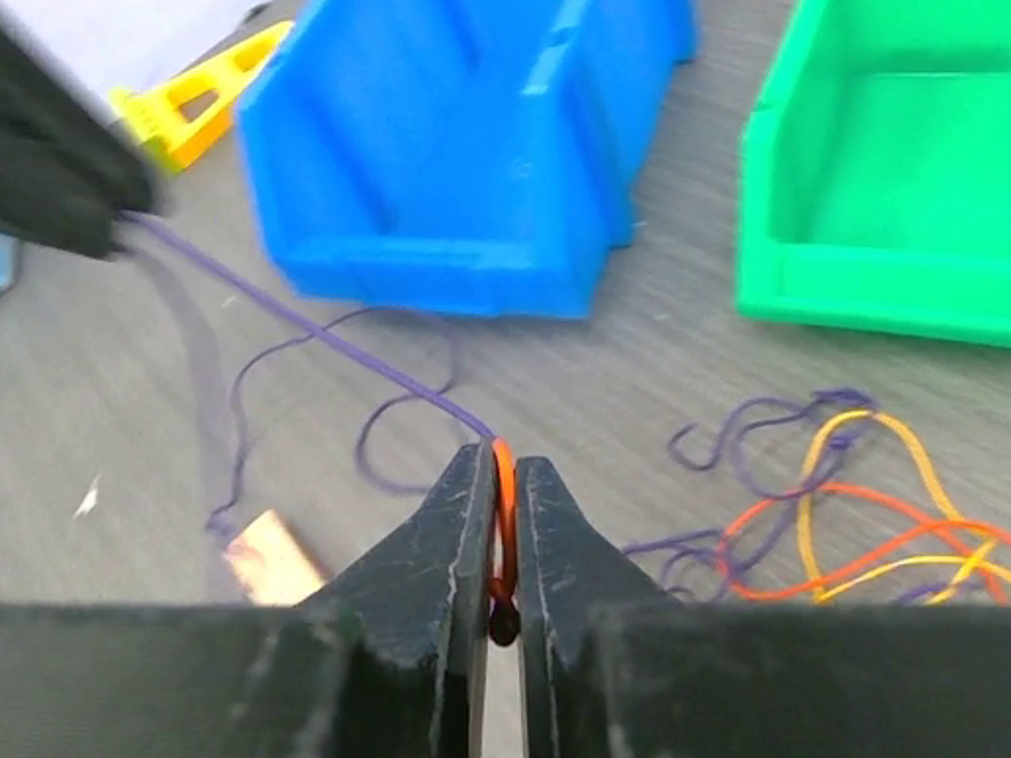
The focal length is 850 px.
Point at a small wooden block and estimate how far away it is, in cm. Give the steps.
Position in the image: (269, 563)
Edge pixels: (244, 589), (299, 545)
Size in pixels = sqrt((299 - 244)**2 + (589 - 545)**2) = 70 px
Actual size ~ 2.8 cm
Depth = focal length * actual size / size in pixels = 850 * 2.8 / 70 = 34.0 cm
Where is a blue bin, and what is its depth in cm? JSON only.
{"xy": [449, 108], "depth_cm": 49.2}
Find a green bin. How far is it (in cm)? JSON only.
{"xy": [951, 145], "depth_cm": 36.8}
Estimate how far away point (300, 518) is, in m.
0.37
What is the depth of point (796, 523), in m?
0.30
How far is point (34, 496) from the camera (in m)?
0.43
